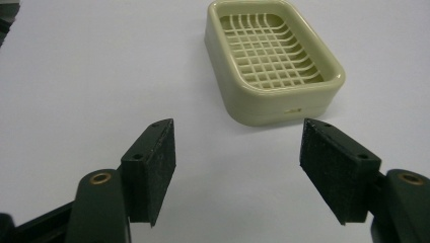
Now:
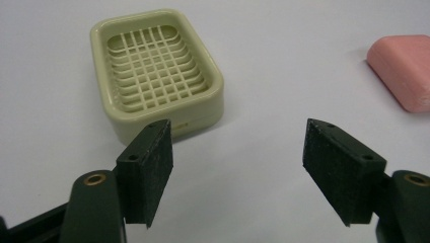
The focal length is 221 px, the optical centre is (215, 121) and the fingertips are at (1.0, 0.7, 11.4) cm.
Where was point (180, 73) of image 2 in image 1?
[289, 61]
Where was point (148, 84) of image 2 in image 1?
[261, 66]
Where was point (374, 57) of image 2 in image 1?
out of view
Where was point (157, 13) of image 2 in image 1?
[268, 1]
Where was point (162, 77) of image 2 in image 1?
[273, 62]
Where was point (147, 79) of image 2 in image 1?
[259, 61]
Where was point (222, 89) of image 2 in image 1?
[343, 82]
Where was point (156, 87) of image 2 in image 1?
[269, 70]
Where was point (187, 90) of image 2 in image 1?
[299, 78]
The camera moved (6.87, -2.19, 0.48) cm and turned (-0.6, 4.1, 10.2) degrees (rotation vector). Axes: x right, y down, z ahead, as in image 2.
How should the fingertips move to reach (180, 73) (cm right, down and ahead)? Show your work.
Match in image 1: (289, 61)
Lens distortion: small
Without the rotation = (289, 61) rotated by (0.6, -4.1, -10.2) degrees = (260, 49)
Shift in x = 260 - 180 = 80 px
Pixels from centre = 260 - 215 = 45 px
Depth = (focal length × move right - pixels from centre × move ahead) / shift = (221 × 6.87 - 45 × 0.48) / 80 = (1518.27 - 21.6) / 80 = 1496.67 / 80 = 18.7 cm
Right of the camera = (x - centre x) × depth / focal length = (180 - 215) × 18.7 / 221 = -3.0 cm
Down from the camera = (y - centre y) × depth / focal length = (73 - 121) × 18.7 / 221 = -4.1 cm
Offset = (right, down, depth) - fingertips = (-3.0, -4.1, 18.7) - (1.0, 0.7, 11.4) = (-4.0, -4.8, 7.3) cm
Is that point where the fingertips would close? no
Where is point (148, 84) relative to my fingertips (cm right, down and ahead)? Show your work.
Match in image 1: (261, 66)
Lens distortion: small
Without the rotation = (261, 66) rotated by (0.6, -4.1, -10.2) degrees = (234, 58)
Shift in x = 234 - 148 = 86 px
Pixels from centre = 234 - 215 = 19 px
Depth = (focal length × move right - pixels from centre × move ahead) / shift = (221 × 6.87 - 19 × 0.48) / 86 = (1518.27 - 9.12) / 86 = 1509.15 / 86 = 17.5 cm
Right of the camera = (x - centre x) × depth / focal length = (148 - 215) × 17.5 / 221 = -5.3 cm
Down from the camera = (y - centre y) × depth / focal length = (84 - 121) × 17.5 / 221 = -2.9 cm
Offset = (right, down, depth) - fingertips = (-5.3, -2.9, 17.5) - (1.0, 0.7, 11.4) = (-6.3, -3.6, 6.1) cm
Is that point where the fingertips would close? no
